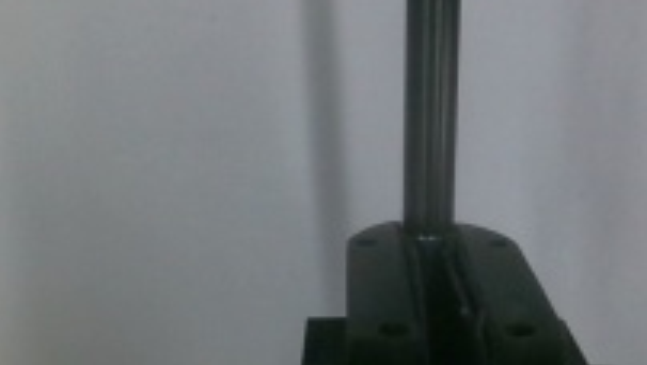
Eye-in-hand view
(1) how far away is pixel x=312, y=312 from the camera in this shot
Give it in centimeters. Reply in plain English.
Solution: 16.6 cm, roughly.
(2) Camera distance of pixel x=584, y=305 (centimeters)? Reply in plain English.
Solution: Depth: 16.2 cm.
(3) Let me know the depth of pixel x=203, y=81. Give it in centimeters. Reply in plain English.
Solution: About 17.0 cm.
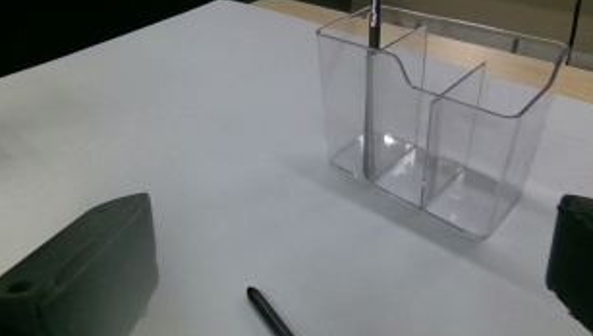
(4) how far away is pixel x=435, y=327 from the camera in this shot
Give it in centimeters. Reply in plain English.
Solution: 20.3 cm, roughly.
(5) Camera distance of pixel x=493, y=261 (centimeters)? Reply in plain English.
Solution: Depth: 22.9 cm.
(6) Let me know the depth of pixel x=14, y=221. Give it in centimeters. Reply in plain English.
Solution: About 30.5 cm.
